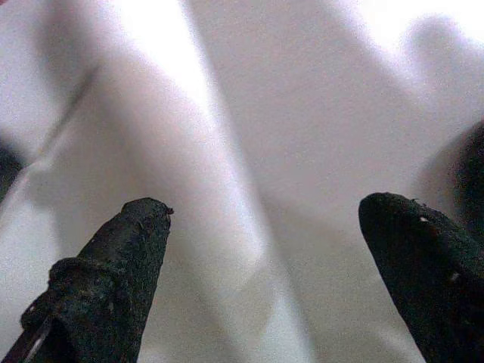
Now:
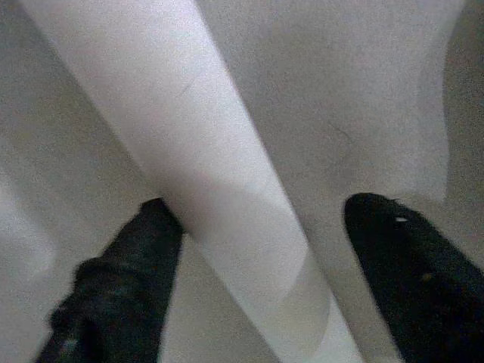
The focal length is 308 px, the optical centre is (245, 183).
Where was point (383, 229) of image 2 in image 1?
on the gripper
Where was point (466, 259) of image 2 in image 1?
on the gripper
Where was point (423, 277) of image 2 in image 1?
on the gripper
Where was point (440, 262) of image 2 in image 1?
on the gripper
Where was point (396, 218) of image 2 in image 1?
on the gripper
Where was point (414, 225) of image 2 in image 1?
on the gripper
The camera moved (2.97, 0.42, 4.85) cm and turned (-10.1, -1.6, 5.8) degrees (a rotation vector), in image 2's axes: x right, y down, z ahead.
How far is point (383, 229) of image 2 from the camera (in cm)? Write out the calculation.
Same point in image 1: it moves with the camera, so can't triangulate
Depth ≈ 7.7 cm
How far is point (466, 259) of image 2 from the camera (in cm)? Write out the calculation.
Same point in image 1: it moves with the camera, so can't triangulate
Depth ≈ 6.2 cm
